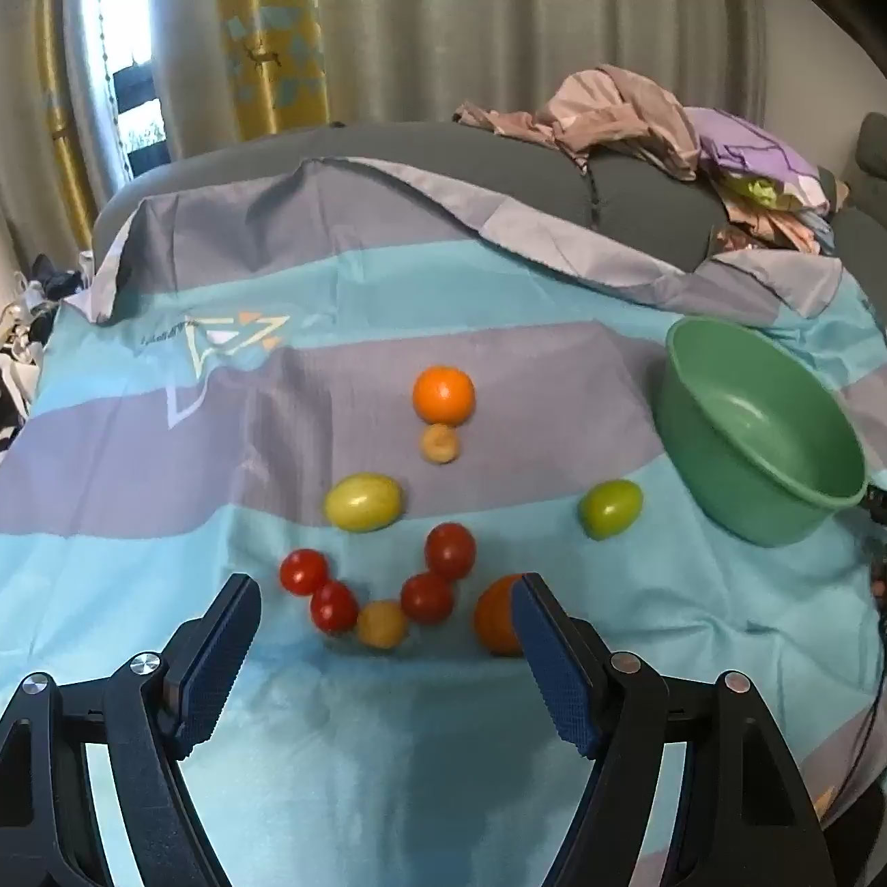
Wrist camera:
In the real world, how wide is the red tomato near 449,546 in millimeters? Approximately 30 millimetres.
need width of the yellow-green fruit near 362,503
Use millimeters. Approximately 46 millimetres.
